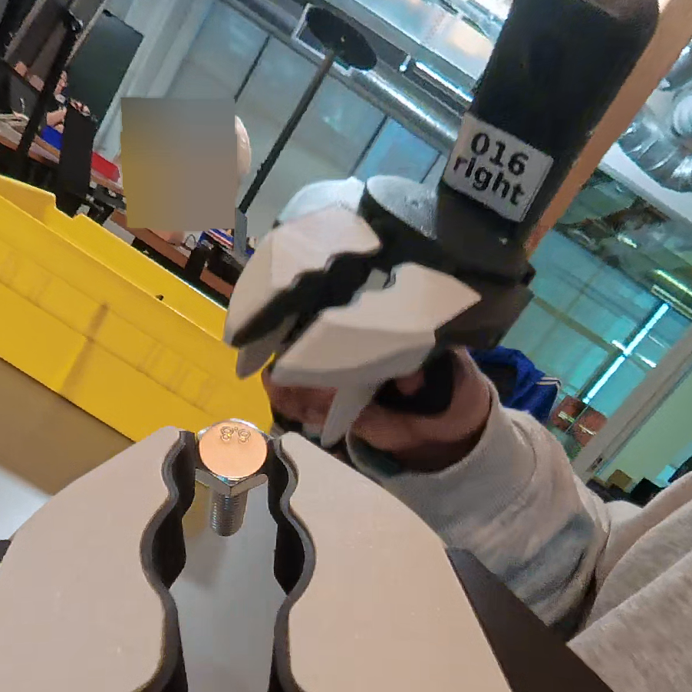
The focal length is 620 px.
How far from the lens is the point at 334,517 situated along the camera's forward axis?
0.316ft

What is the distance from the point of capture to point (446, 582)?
0.085m

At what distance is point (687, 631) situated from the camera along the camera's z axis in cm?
27.3

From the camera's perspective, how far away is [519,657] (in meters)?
0.074

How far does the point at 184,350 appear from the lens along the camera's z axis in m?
0.428

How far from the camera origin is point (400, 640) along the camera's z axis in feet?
0.241
